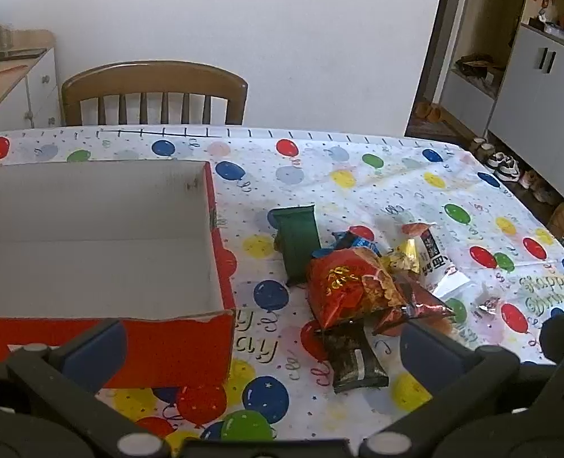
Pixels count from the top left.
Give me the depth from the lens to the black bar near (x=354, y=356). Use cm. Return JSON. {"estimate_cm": 36.4}
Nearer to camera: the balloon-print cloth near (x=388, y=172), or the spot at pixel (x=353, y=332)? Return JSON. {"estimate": "spot at pixel (x=353, y=332)"}
